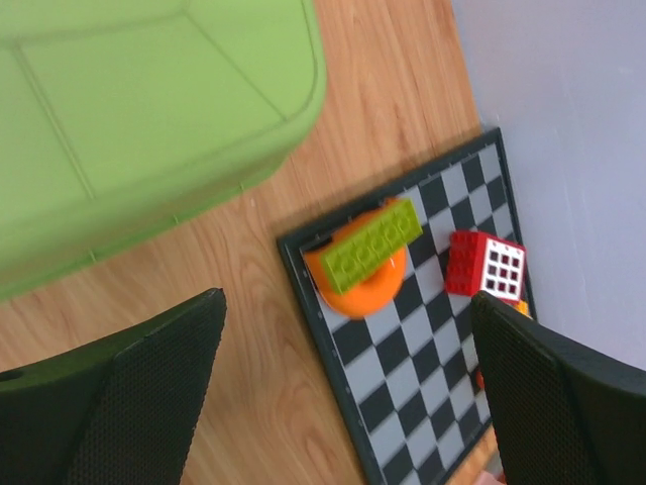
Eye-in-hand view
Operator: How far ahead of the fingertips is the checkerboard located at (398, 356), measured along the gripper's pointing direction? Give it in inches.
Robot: 3.7 inches
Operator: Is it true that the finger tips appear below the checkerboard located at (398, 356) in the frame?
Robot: no
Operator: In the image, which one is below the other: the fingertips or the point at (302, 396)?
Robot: the point at (302, 396)
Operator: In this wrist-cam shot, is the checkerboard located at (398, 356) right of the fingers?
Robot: yes
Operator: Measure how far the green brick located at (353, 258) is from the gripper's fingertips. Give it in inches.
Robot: 6.7 inches
